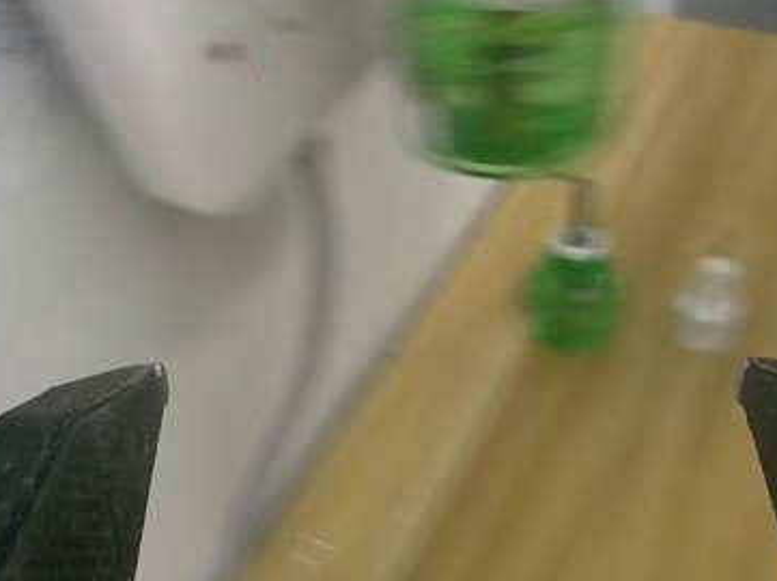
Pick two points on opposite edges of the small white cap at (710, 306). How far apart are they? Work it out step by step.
Actual size ≈ 4.4 cm
Edge pixels: (710, 257), (710, 351)
Apparent size = 351 − 257 = 94 px
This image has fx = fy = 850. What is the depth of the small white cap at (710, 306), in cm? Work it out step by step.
Distance from the camera = focal length × actual size ÷ apparent size = 850 × 4.4 ÷ 94 = 39.8 cm
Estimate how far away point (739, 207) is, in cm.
45.0
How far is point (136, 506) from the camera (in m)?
0.091
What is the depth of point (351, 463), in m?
0.372
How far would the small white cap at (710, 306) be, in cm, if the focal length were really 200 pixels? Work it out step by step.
Distance from the camera = focal length × actual size ÷ apparent size = 200 × 4.4 ÷ 94 = 9.4 cm
